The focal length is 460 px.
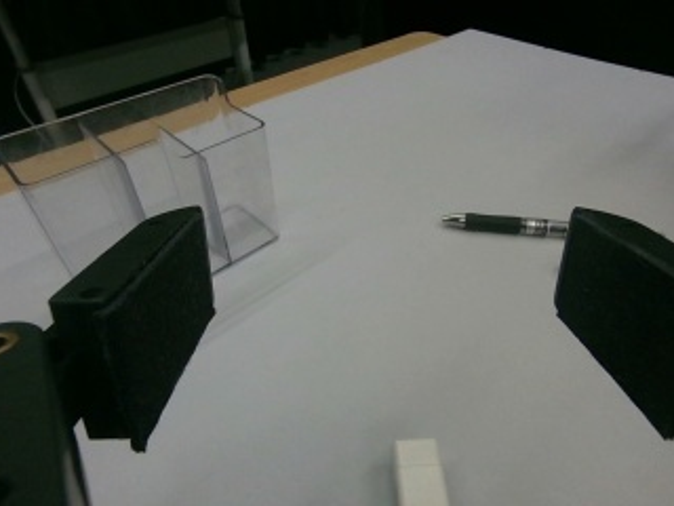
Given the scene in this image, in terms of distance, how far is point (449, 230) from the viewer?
1.070 feet

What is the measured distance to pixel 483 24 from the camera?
1.006 meters

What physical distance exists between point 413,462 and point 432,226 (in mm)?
184

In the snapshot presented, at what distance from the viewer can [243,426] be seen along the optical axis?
219 millimetres

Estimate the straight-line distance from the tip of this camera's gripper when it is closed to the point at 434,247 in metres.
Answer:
0.207

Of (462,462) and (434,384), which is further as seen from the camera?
(434,384)

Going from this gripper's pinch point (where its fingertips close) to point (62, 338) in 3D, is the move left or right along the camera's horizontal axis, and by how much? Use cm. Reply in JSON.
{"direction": "left", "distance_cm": 5.6}

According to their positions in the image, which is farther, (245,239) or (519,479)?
(245,239)

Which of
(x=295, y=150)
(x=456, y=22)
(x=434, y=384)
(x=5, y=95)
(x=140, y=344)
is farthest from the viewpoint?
(x=5, y=95)

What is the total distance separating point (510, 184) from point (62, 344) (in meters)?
0.355

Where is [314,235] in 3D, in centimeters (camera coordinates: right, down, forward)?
(-1.5, -1.3, 32.7)

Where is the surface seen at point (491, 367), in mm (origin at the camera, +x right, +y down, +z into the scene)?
(82, 60, 237)

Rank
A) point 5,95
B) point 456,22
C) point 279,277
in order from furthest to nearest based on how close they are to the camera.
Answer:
point 5,95 → point 456,22 → point 279,277

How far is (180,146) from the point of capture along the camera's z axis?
27.1cm

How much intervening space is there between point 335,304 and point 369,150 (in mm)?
187

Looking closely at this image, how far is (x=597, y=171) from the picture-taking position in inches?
14.72

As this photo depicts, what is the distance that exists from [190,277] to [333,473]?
0.472 feet

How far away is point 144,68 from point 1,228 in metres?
1.499

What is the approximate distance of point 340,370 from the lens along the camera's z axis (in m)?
0.241

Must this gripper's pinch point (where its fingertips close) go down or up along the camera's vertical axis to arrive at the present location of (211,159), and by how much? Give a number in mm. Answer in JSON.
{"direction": "up", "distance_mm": 58}

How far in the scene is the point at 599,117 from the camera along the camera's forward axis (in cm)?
44.5

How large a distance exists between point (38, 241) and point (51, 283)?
0.054m

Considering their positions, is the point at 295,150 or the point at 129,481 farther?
the point at 295,150

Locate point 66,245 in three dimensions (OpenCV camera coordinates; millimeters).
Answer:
(-135, -4, 232)

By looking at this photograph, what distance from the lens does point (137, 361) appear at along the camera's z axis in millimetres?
75

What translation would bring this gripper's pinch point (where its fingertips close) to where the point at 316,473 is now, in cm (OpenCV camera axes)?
(-2.3, 9.1, 8.9)

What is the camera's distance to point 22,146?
242mm
